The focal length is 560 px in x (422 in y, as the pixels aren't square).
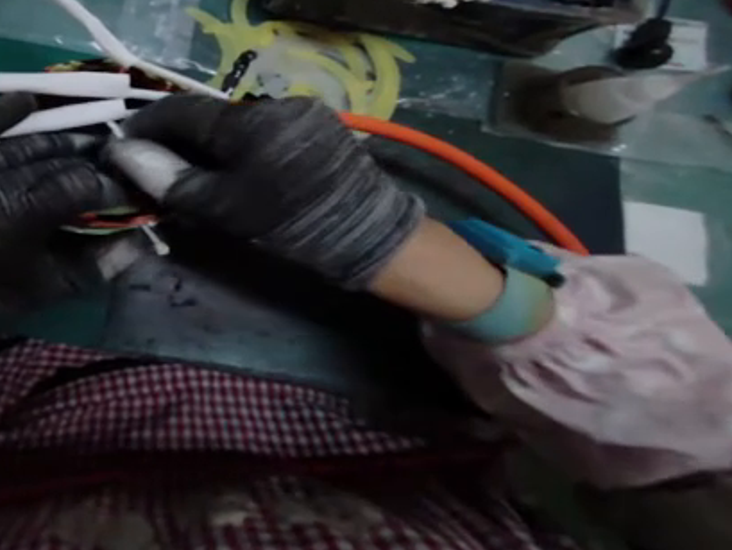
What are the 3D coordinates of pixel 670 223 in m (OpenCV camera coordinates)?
(0.177, -0.053, 0.483)

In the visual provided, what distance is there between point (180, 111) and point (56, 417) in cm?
30.8

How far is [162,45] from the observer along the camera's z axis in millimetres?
314

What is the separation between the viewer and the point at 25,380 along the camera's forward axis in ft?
1.299

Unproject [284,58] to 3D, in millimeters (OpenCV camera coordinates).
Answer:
(-37, -180, 355)

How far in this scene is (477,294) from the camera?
0.832 ft

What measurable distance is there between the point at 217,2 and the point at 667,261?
35.6 centimetres

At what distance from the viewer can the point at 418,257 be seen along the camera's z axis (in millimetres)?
251

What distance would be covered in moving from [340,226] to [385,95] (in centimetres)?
20.8

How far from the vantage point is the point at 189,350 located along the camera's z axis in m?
0.340

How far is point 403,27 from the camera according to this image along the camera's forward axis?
0.383 meters

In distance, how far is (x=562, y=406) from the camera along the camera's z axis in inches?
11.67

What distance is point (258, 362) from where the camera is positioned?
0.360 m

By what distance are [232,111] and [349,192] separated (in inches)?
2.22

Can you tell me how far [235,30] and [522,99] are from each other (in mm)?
196

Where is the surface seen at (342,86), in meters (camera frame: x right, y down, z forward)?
(-0.004, -0.155, 0.371)

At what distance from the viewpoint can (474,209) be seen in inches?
16.35
